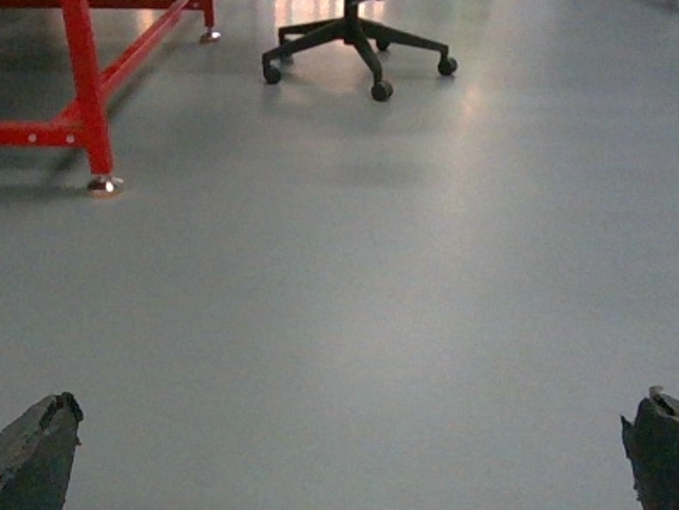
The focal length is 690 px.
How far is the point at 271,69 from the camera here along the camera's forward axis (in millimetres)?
2154

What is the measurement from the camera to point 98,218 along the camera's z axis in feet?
4.464

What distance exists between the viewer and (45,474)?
0.292 ft

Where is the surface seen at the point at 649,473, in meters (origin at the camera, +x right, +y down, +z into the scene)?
(0.042, 0.030, 0.098)

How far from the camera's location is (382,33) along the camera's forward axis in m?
2.263

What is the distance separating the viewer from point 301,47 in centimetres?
218.6

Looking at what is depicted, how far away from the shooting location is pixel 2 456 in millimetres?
82

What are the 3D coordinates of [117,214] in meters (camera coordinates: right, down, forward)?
(-0.459, -0.082, 1.379)

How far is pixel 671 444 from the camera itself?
0.300 feet

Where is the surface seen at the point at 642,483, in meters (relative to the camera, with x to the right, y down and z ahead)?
(0.043, 0.033, 0.100)

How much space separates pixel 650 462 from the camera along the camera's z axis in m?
0.097

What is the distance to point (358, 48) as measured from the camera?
2137 mm
